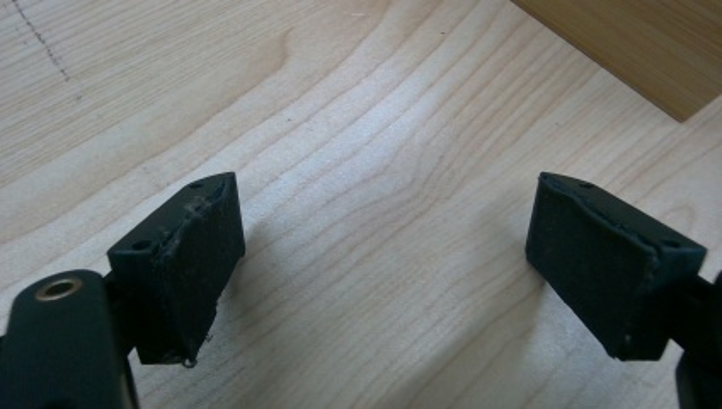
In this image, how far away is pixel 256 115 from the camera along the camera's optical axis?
11.7cm

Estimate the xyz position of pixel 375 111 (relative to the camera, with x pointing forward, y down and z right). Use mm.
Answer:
(118, -30, 5)

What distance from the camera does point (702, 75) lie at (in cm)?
10.7

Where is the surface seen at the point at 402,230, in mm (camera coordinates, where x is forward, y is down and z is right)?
(102, 7, 12)

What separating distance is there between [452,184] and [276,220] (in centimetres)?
5.1

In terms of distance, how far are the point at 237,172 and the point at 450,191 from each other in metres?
0.06

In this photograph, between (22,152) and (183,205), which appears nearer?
(183,205)

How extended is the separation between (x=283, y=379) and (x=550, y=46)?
13.8 cm

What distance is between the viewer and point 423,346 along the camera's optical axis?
0.291 feet

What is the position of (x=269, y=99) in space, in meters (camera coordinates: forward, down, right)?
(0.120, -0.034, -0.029)

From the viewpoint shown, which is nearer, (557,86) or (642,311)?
(642,311)

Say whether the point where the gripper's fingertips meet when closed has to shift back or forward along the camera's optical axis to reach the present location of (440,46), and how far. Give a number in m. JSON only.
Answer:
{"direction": "forward", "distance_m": 0.018}

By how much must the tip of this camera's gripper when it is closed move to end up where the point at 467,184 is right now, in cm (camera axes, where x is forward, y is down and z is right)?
(-0.5, -1.2, 2.1)

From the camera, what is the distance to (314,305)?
0.304 ft

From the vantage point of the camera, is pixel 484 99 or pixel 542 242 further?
pixel 484 99

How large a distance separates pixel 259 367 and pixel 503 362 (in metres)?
0.06

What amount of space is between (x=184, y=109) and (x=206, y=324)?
74 millimetres

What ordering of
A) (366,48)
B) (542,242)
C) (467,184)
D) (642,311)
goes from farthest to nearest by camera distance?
(366,48) → (467,184) → (542,242) → (642,311)

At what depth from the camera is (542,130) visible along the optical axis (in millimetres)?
116

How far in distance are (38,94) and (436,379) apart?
0.484 ft

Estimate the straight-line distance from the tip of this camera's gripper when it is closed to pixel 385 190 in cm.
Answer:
1.3

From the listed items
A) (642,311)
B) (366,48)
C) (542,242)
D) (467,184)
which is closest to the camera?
(642,311)

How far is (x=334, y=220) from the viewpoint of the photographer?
102 mm

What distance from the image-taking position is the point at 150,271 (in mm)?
60

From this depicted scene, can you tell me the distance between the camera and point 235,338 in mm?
89

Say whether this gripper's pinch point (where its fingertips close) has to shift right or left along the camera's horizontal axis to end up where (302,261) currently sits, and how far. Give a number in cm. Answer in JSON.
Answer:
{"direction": "left", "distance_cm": 2.6}

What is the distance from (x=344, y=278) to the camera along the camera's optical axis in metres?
0.10
